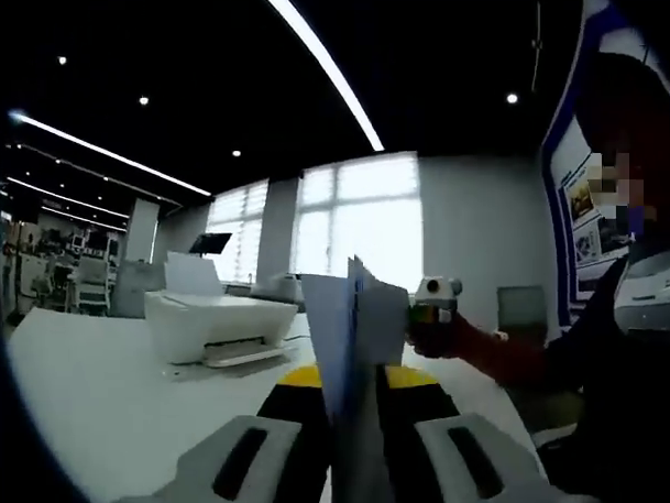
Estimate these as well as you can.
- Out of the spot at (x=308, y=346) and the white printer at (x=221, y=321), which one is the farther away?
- The spot at (x=308, y=346).
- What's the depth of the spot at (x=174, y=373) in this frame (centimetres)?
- Roughly 34 cm.
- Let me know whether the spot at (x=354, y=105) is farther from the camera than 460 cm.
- No.
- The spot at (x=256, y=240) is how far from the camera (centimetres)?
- Roughly 354 cm.
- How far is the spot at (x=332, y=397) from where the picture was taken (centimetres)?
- Roughly 8 cm.
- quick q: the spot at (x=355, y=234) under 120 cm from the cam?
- No.
